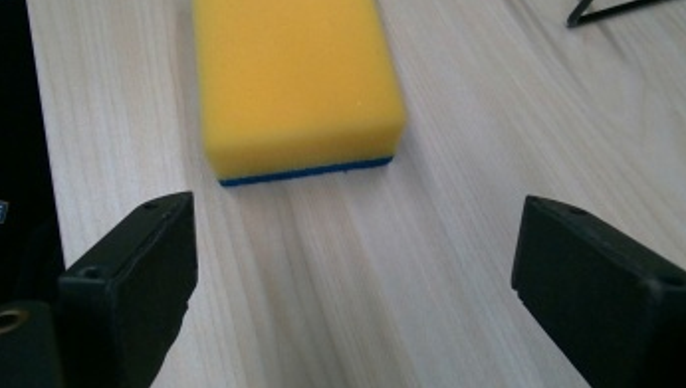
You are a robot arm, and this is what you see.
depth from camera for the sponge seen at (290, 56)
No need to be exact. Answer: approx. 15 centimeters
depth from camera for the spot at (506, 167)
No need to be exact. Answer: approx. 18 centimeters
depth from camera for the spot at (342, 28)
No need to be exact. Answer: approx. 16 centimeters
depth from camera for the spot at (304, 42)
No need to be exact. Answer: approx. 15 centimeters
